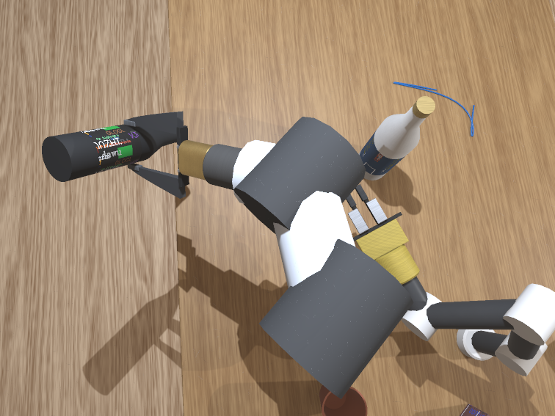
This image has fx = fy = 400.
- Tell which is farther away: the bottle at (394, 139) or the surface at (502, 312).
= bottle at (394, 139)
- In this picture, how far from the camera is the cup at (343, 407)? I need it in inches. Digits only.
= 31.1
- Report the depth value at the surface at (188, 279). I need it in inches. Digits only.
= 33.0
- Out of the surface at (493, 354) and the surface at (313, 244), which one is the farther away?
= surface at (493, 354)
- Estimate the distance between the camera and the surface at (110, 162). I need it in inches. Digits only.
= 22.0
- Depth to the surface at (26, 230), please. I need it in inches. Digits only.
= 56.7
